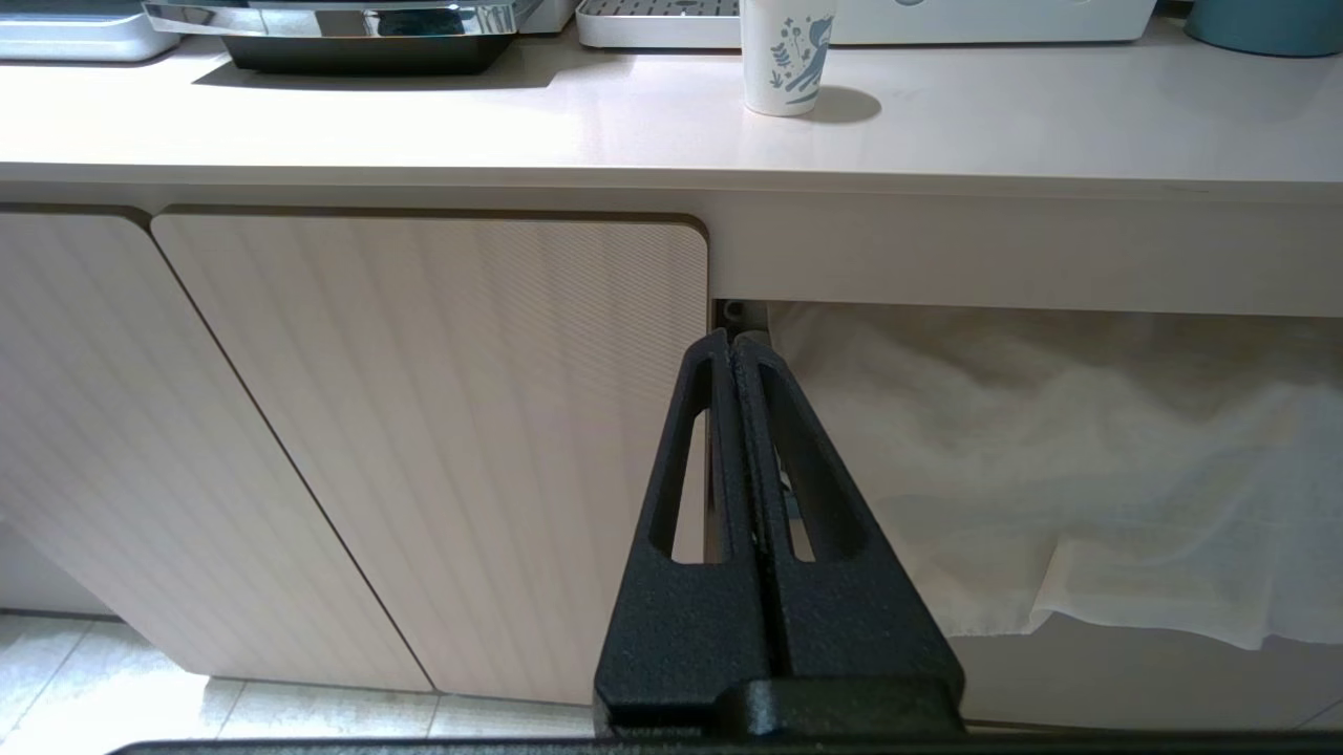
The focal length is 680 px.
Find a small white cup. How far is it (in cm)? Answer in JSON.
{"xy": [785, 43], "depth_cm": 44.6}
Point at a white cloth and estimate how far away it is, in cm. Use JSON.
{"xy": [1093, 452], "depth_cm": 70.5}
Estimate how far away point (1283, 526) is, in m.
0.70
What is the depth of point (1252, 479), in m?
0.69
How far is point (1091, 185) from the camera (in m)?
0.42
